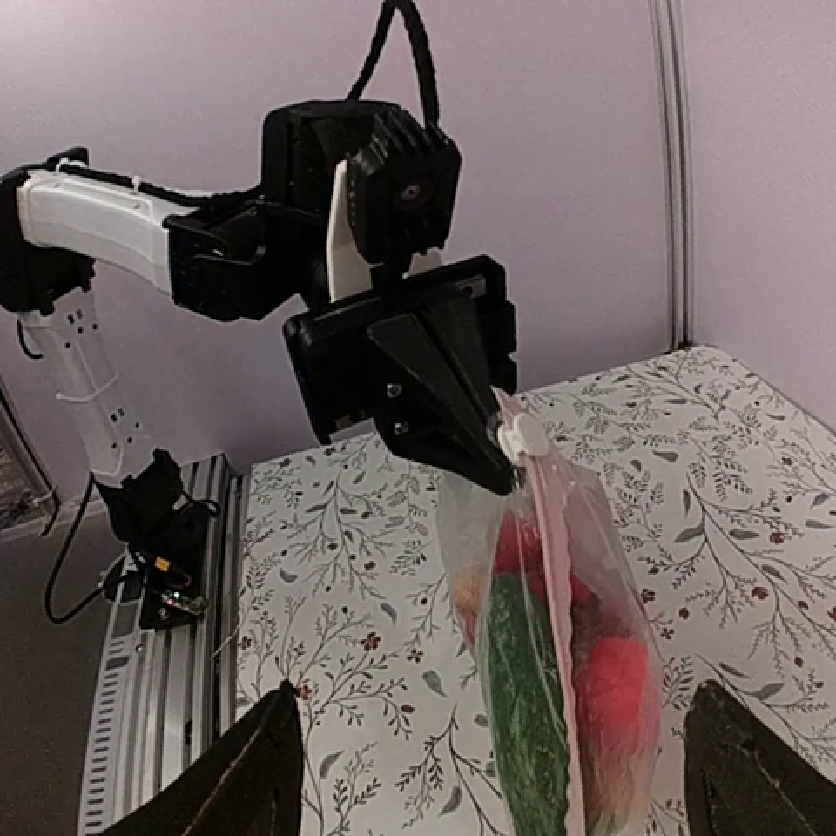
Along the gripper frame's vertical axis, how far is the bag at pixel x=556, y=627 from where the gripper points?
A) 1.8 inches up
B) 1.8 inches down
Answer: B)
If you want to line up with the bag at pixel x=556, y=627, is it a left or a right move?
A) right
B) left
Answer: A)
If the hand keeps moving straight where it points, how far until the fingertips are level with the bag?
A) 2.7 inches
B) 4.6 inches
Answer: A)
